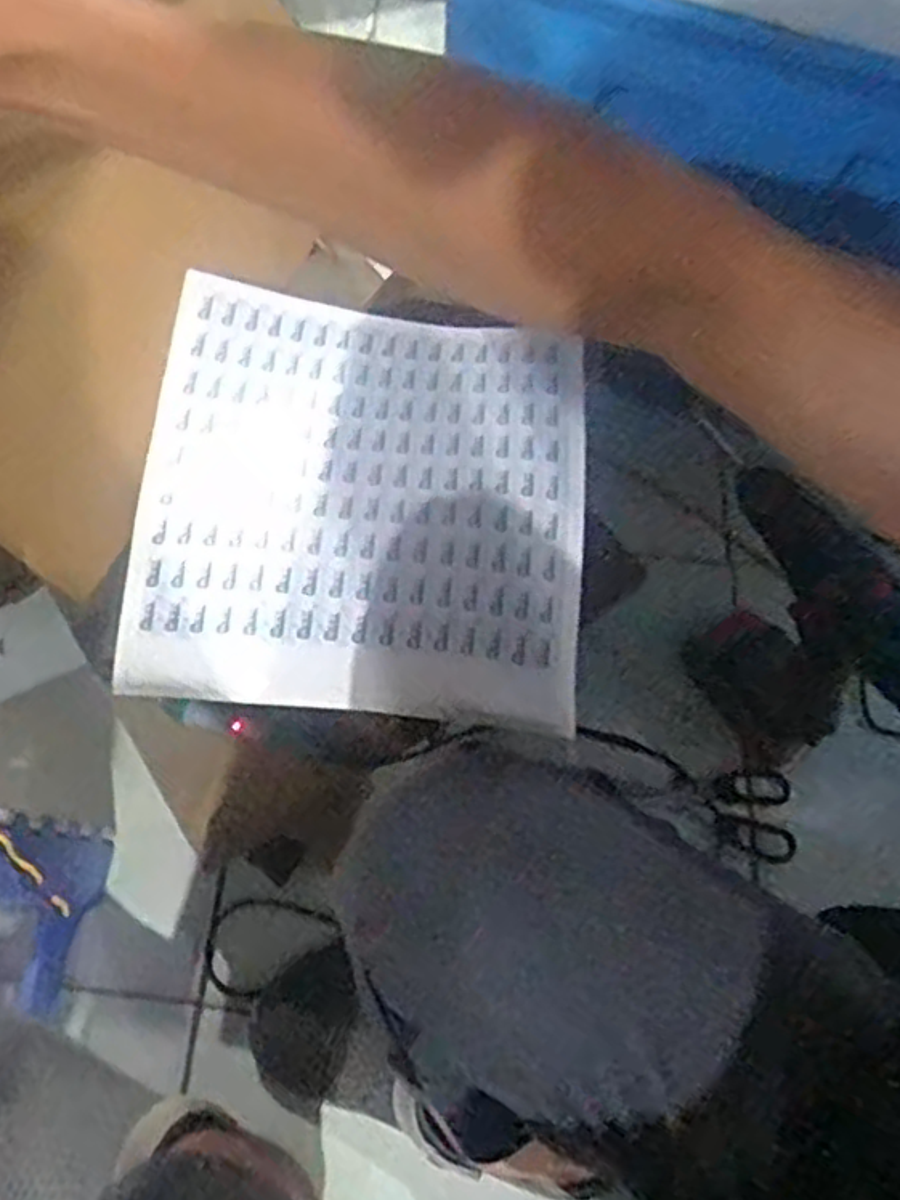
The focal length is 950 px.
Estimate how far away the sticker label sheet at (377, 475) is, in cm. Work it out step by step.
Edges: (140, 484), (585, 525)
Actual size ≈ 26.9 cm
Size in pixels = √((585 − 140)² + (525 − 484)²) = 447 px
Distance = focal length × actual size / size in pixels = 950 × 26.9 / 447 = 57.2 cm
